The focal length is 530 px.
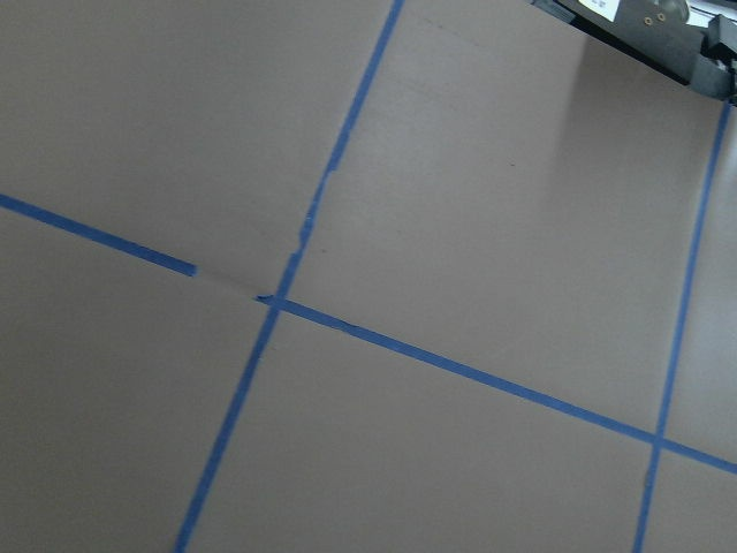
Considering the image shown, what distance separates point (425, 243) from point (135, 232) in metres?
0.251

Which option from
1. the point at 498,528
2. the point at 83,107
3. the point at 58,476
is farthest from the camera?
the point at 498,528

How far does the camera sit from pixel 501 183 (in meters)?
0.530

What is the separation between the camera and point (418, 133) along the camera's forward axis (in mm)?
515

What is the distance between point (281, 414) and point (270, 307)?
0.089m

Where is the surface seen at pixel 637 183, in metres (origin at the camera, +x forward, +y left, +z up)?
(0.575, -0.289, 0.098)

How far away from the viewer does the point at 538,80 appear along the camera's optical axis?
0.564 meters

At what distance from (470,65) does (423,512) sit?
1.412ft

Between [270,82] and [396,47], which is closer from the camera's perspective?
[270,82]

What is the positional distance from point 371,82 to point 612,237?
0.293 m

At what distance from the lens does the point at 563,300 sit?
0.527m

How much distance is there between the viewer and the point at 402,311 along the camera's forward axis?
1.576 feet

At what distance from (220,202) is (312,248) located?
0.286 feet

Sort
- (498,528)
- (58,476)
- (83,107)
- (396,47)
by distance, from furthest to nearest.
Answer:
(396,47) > (498,528) > (83,107) > (58,476)

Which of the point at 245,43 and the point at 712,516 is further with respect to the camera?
the point at 712,516

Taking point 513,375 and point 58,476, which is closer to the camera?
point 58,476

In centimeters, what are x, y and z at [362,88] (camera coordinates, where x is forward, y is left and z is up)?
(50.8, 0.7, 17.8)

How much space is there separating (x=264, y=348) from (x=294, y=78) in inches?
9.73

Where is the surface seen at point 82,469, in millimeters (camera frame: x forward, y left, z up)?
(394, 213, -144)

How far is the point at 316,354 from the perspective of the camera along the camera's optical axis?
0.453m

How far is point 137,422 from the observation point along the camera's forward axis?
409mm

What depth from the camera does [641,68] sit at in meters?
0.606

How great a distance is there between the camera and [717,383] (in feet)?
1.834
